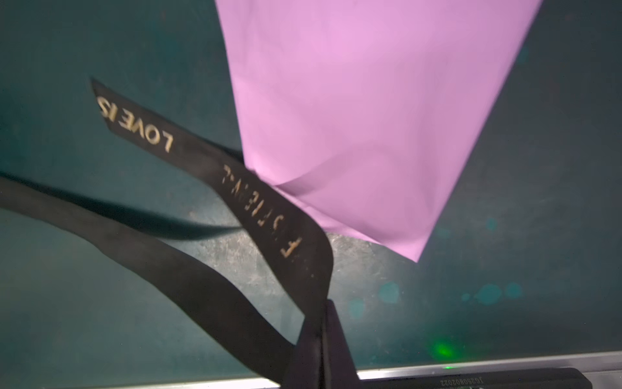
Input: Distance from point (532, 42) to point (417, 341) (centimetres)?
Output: Roughly 21.1 centimetres
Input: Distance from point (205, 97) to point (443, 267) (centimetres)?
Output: Roughly 20.4 centimetres
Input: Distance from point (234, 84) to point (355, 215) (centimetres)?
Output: Roughly 11.4 centimetres
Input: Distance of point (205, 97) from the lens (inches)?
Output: Roughly 5.7 inches
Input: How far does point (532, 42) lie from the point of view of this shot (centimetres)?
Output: Roughly 13.0 centimetres
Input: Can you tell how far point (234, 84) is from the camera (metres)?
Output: Roughly 0.138 metres
